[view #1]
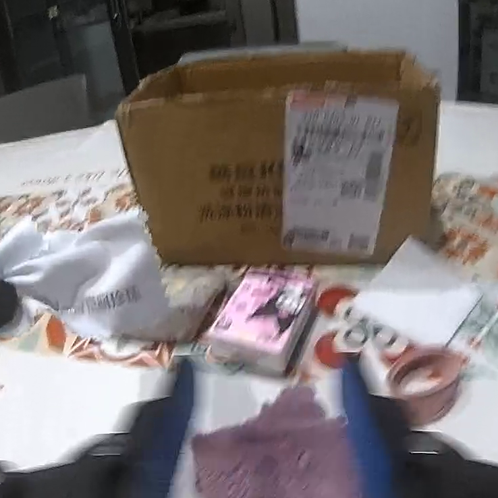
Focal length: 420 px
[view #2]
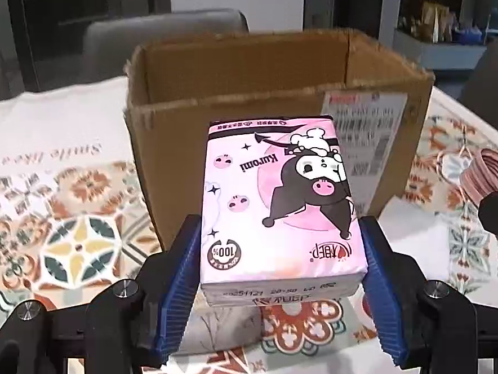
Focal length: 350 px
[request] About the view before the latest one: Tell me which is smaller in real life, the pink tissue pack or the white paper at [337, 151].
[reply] The pink tissue pack
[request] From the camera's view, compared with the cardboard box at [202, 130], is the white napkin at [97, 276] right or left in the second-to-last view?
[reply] Left
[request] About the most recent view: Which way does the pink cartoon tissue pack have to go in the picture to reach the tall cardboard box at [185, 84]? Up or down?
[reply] Up
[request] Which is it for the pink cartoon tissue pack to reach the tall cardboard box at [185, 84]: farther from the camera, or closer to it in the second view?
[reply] Farther
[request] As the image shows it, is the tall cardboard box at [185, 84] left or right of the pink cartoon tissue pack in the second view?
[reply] Left
